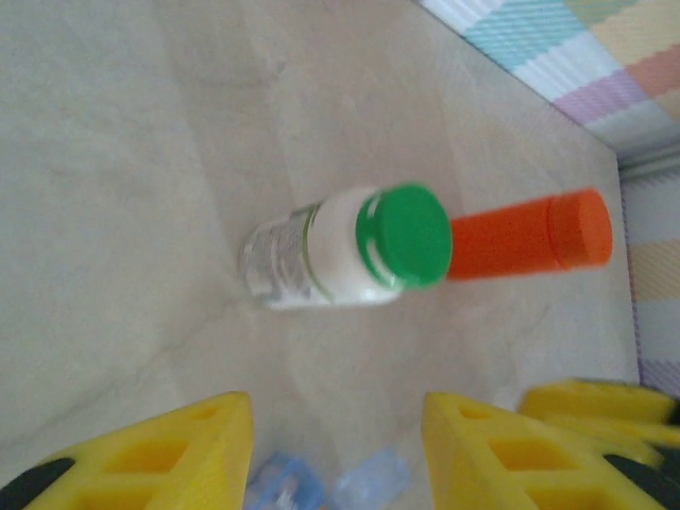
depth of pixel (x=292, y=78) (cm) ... 27
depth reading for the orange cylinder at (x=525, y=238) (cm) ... 27
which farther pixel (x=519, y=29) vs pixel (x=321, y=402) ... pixel (x=519, y=29)
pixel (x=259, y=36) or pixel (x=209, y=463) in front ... pixel (x=209, y=463)
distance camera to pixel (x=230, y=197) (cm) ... 23
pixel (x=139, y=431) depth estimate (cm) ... 7
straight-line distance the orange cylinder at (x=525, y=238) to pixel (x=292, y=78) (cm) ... 18
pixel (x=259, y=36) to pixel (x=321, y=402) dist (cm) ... 22
